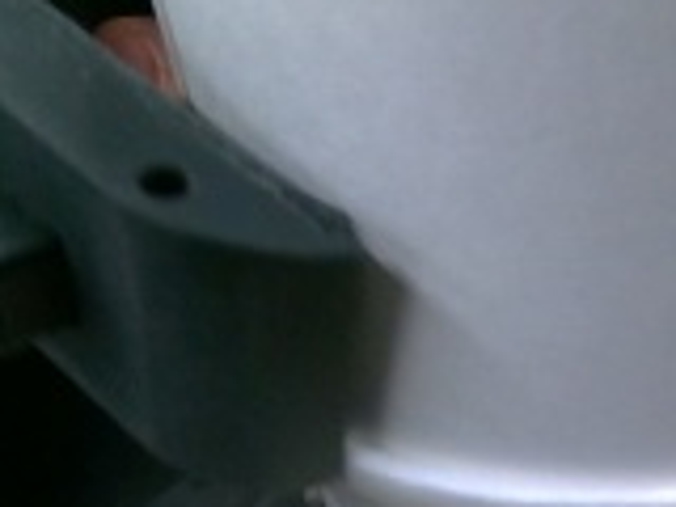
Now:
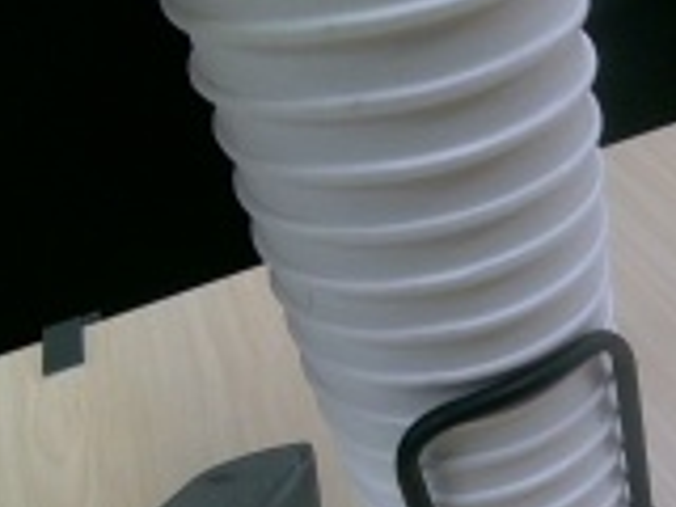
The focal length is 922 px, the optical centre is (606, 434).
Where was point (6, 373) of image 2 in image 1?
out of view
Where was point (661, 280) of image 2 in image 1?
out of view
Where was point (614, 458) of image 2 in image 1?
out of view
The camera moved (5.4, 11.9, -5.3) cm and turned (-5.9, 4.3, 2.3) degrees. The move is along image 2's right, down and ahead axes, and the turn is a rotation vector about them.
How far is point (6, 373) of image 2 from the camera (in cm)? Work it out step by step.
Match in image 1: out of view, so can't triangulate
Depth by eye: about 48.2 cm
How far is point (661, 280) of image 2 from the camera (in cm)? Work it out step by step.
Match in image 1: out of view, so can't triangulate
Depth by eye: about 47.3 cm
